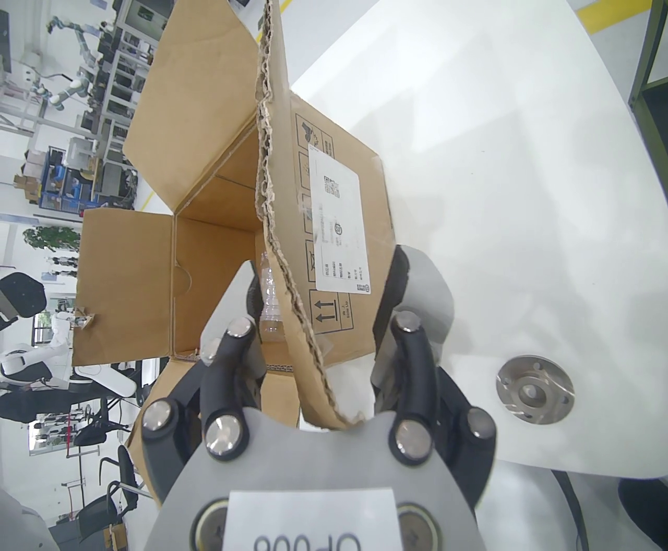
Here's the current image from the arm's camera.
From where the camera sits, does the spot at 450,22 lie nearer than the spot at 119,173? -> yes
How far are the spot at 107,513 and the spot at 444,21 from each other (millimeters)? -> 3212 mm
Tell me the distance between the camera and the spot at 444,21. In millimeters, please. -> 269 mm
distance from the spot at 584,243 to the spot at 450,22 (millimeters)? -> 285 mm
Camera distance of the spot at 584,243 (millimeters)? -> 184 mm
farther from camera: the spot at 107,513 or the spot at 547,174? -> the spot at 107,513
